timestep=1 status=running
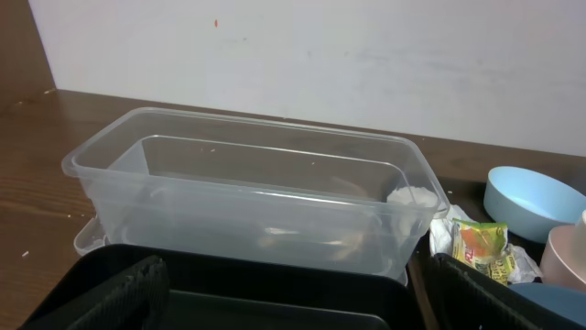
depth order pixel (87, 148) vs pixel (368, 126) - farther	pixel (368, 126)
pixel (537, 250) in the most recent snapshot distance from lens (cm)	34.7
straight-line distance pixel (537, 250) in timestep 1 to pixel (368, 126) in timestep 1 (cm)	34.2
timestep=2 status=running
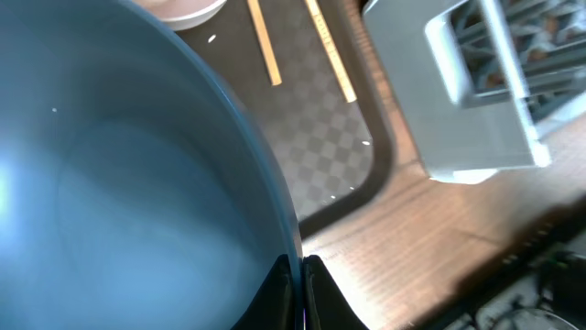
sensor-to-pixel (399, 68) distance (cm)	23.5
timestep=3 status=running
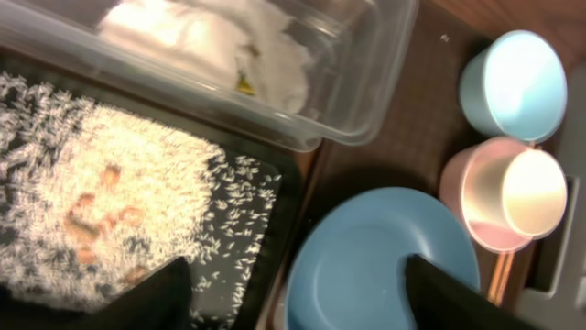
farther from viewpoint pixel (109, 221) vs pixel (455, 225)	pixel (455, 225)
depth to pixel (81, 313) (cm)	24.1
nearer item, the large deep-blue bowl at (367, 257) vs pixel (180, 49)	pixel (180, 49)
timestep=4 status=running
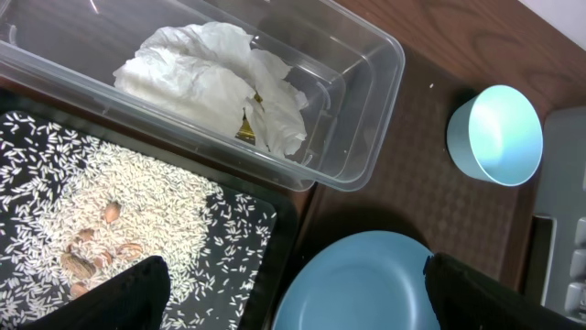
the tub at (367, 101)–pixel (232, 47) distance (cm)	13.3
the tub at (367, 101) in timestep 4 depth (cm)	27.0
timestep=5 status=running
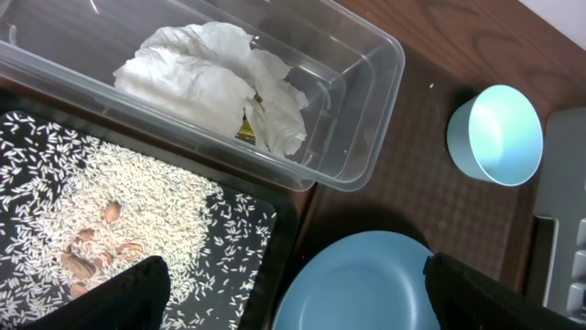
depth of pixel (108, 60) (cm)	26.6
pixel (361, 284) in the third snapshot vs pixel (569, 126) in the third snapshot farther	pixel (569, 126) in the third snapshot
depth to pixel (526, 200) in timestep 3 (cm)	27.3
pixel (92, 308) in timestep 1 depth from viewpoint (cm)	6.4
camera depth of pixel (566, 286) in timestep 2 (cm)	26.5
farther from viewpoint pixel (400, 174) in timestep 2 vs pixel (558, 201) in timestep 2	pixel (558, 201) in timestep 2
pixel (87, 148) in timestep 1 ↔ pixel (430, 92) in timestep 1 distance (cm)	54.6
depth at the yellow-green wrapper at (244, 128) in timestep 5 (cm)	24.7
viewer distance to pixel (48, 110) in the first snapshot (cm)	54.2
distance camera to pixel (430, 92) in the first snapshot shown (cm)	55.9
